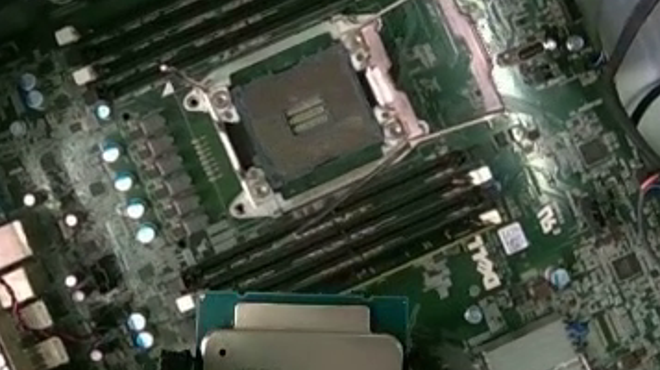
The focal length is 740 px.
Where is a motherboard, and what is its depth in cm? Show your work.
Location: (346, 102)
Edge pixels: (12, 348), (613, 124)
Size in pixels = sqrt((613 - 12)^2 + (348 - 124)^2) = 641 px
Real size ≈ 30.1 cm
Depth = focal length * real size / size in pixels = 740 * 30.1 / 641 = 34.7 cm
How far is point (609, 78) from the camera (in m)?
0.34
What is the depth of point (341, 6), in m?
0.35
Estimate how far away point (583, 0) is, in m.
0.37
